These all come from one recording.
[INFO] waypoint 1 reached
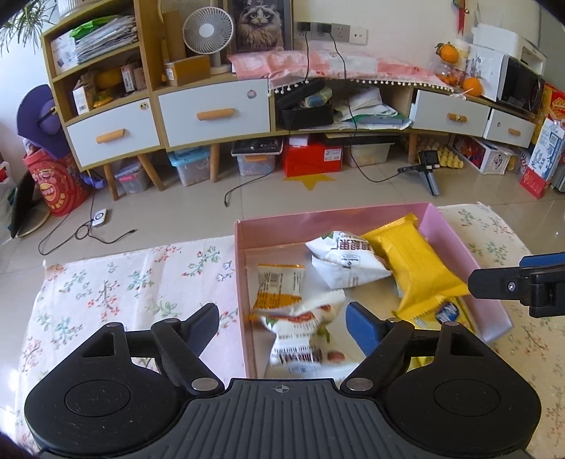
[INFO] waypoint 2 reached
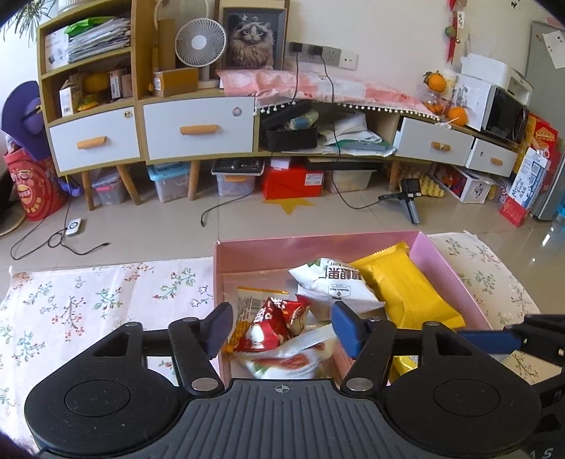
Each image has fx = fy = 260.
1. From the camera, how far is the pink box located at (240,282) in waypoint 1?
The pink box located at (240,282) in waypoint 1 sits about 9.1 inches away.
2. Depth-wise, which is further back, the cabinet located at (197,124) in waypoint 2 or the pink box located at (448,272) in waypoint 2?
The cabinet is the farther one.
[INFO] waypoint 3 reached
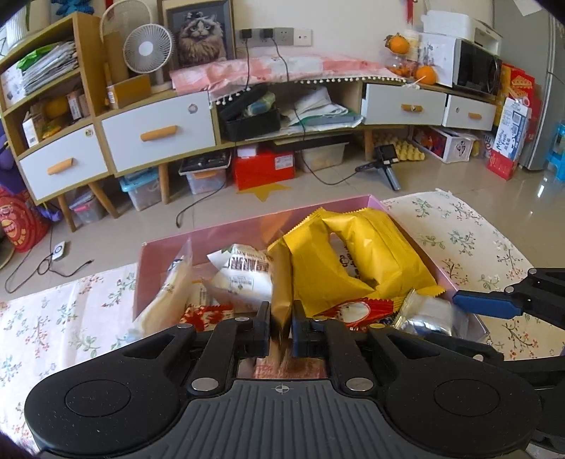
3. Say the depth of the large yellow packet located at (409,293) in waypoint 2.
It's roughly 8.1 inches from the lens.
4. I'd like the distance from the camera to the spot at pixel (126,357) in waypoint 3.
2.5 inches from the camera.
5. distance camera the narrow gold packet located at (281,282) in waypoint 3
I'd estimate 5.6 inches.
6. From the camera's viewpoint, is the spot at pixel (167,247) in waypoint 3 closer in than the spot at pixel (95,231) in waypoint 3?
yes
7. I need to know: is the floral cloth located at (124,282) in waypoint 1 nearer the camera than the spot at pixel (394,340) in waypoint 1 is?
no
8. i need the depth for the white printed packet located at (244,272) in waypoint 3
It's roughly 8.0 inches from the lens.
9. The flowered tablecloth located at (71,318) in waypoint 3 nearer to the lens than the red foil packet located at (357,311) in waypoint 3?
no
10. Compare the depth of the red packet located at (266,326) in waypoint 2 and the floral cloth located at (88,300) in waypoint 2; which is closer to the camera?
The red packet sits closer.
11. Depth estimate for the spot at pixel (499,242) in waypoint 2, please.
38.3 inches from the camera.
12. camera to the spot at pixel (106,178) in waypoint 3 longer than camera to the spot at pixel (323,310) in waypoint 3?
yes
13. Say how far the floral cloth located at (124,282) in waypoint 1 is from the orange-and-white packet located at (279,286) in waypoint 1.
Somewhere around 7.6 inches.
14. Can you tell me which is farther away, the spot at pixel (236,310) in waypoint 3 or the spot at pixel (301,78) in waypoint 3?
It would be the spot at pixel (301,78) in waypoint 3.
